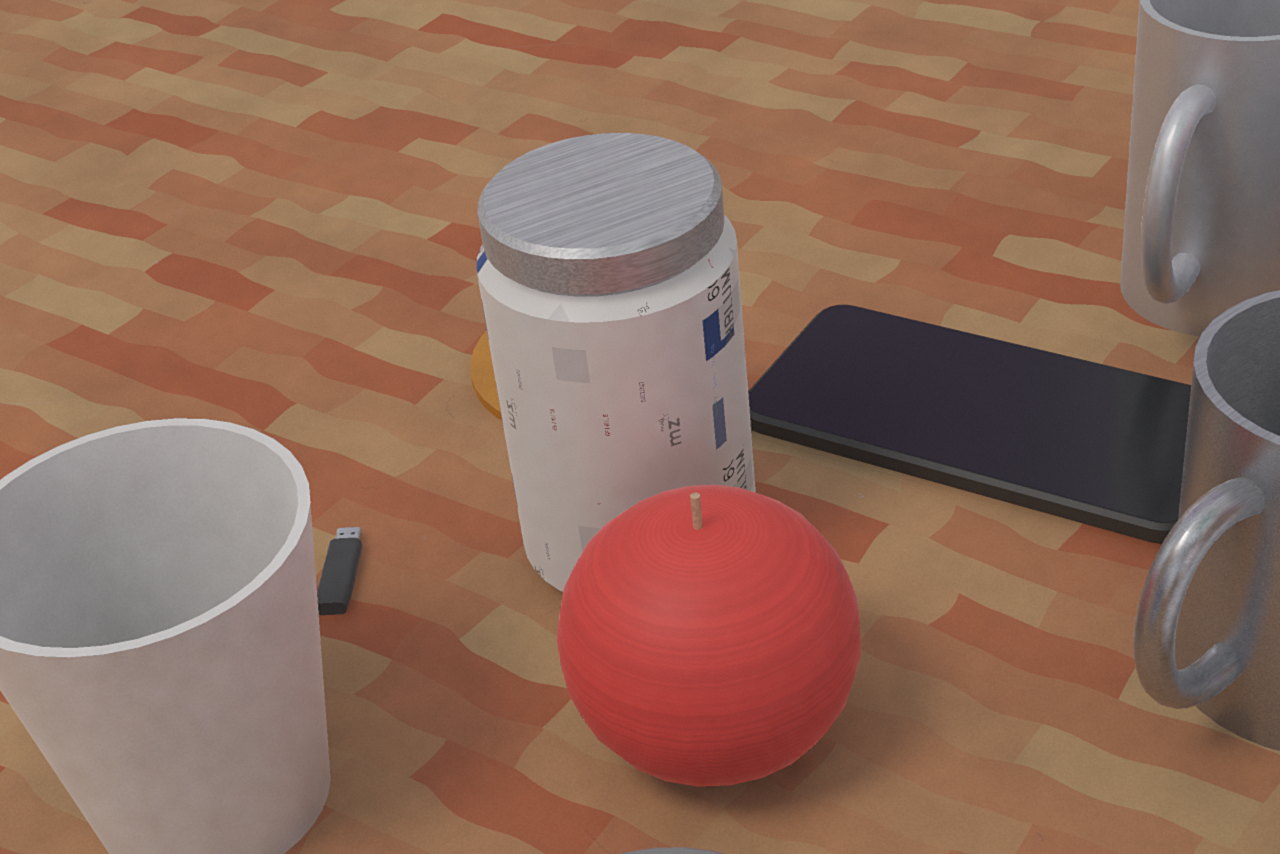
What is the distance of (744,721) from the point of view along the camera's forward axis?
465 millimetres

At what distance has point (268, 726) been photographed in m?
0.47

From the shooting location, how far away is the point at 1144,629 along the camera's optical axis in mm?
456

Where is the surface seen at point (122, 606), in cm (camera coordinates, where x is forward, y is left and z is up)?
(51.8, 14.4, -5.0)

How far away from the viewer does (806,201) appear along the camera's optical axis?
75.4 centimetres

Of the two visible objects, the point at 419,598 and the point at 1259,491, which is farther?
the point at 419,598

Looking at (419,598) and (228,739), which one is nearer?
(228,739)

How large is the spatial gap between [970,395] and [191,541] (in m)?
0.26

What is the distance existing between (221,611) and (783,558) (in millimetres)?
140

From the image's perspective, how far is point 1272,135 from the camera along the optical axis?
604 millimetres

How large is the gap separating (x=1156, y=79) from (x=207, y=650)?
36.3 cm

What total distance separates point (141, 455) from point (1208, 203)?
0.35m

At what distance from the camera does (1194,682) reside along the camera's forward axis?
1.575 ft

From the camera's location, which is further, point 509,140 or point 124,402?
point 509,140

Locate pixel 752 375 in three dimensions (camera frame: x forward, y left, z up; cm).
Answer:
(66.0, -4.0, 1.8)

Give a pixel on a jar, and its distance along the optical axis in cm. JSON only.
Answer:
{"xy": [612, 333], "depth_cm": 50.2}

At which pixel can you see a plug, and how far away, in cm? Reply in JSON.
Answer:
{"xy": [339, 571], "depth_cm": 58.7}

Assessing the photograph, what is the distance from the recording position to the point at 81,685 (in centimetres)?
43.5

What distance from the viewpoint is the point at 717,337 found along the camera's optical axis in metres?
0.52
